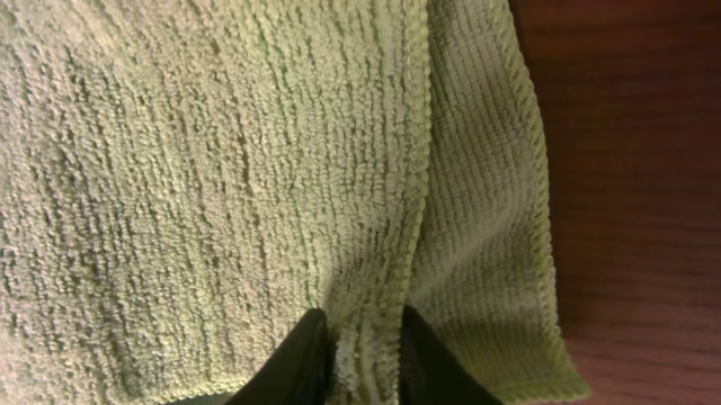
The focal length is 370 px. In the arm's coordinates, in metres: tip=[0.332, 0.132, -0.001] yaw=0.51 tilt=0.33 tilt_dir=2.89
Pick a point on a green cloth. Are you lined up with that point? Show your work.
Green cloth: pixel (229, 163)
Where the gripper would land: (363, 319)
Offset right in the image ≈ -0.036 m
Offset up in the image ≈ 0.043 m
Image right, in the arm's axes = (cos(yaw), sin(yaw)) = (cos(0.51), sin(0.51)) = (0.873, 0.488)
Image up, in the arm's axes = (-sin(yaw), cos(yaw)) = (-0.488, 0.873)
Move = offset right × image right + offset up × image up = -0.036 × (0.873, 0.488) + 0.043 × (-0.488, 0.873) = (-0.052, 0.020) m
Goal = tip + move = (0.332, 0.132) + (-0.052, 0.020) = (0.280, 0.152) m
Distance to move = √((-0.052)² + 0.020²) = 0.056 m
Lined up (within 0.02 m)? 0.056 ≥ 0.02, so no
